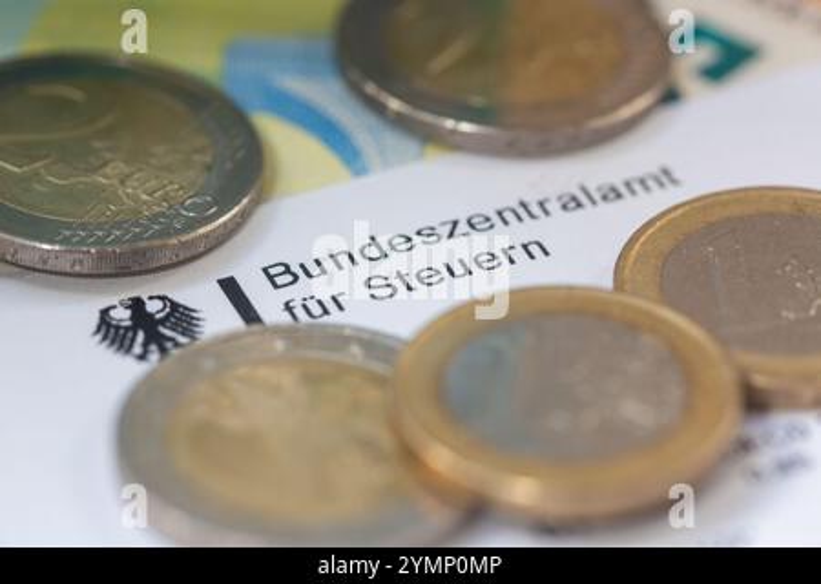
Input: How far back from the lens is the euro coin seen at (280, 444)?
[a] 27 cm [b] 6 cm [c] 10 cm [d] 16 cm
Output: d
